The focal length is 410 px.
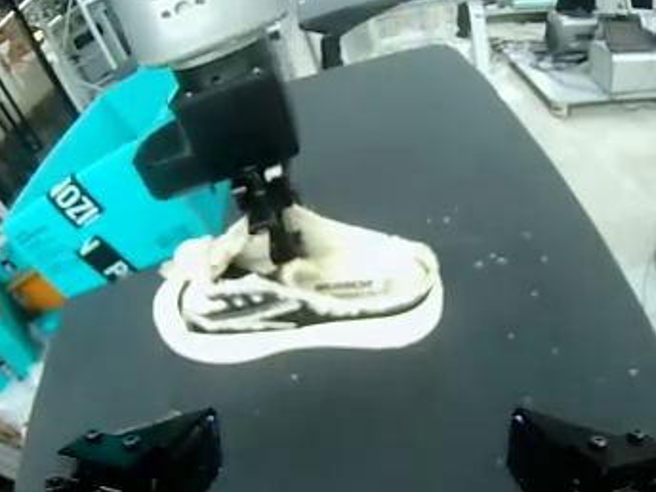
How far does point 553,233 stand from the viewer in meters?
0.326

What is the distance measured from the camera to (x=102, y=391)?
0.371m

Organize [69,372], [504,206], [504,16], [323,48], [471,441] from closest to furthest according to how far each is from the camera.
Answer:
1. [471,441]
2. [504,206]
3. [69,372]
4. [323,48]
5. [504,16]

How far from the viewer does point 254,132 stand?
0.758 feet

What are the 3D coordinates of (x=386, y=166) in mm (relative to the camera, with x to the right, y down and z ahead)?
(67, -93, 465)

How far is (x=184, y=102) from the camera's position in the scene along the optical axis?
0.214 meters

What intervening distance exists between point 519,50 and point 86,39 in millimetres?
3997

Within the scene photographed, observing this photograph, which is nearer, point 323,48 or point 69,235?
point 69,235

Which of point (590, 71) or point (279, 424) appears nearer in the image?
point (279, 424)

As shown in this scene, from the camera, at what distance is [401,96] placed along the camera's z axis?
579mm

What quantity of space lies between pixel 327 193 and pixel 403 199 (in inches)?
3.65

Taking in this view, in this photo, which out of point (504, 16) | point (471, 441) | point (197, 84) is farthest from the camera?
point (504, 16)

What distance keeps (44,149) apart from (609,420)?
3.744m

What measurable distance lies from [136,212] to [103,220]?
0.047 meters

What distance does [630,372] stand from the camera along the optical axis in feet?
0.724

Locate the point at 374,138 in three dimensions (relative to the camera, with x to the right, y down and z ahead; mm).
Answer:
(60, -142, 515)

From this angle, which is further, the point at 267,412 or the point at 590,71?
the point at 590,71

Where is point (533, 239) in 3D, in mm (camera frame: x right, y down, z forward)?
(183, -8, 329)

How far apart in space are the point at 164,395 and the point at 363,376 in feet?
0.636

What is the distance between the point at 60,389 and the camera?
1.299 feet

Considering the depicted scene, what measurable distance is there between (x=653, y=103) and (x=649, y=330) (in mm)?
2033

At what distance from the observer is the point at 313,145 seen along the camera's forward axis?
550mm

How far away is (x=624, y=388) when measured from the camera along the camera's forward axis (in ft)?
0.707
